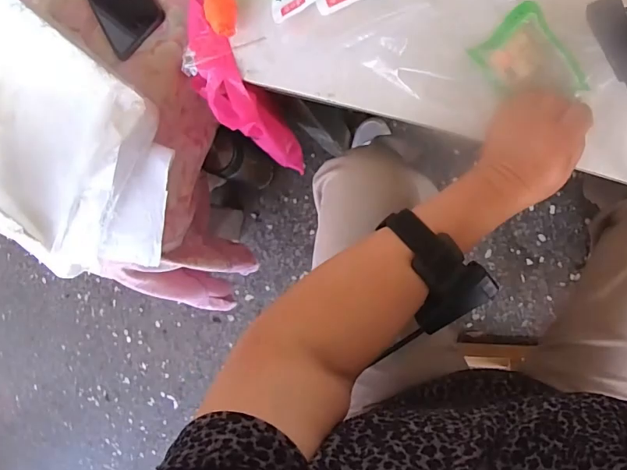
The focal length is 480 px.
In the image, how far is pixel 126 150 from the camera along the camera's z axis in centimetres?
46.6

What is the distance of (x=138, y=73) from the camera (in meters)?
0.509

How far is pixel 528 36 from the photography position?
0.344 m

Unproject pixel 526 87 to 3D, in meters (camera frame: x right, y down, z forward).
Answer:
(0.174, -0.124, 0.356)

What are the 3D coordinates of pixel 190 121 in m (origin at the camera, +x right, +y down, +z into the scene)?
(-0.161, -0.136, 0.581)

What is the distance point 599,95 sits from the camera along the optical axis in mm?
348

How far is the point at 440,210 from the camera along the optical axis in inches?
13.74

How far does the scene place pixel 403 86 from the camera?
39.3 centimetres

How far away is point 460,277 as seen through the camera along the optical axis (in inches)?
13.99

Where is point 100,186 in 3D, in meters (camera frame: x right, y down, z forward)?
(-0.215, -0.041, 0.437)

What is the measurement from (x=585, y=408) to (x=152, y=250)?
457 millimetres

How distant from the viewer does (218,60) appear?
0.438 m

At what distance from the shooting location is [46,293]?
42.88 inches

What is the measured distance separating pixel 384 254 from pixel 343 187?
122 millimetres
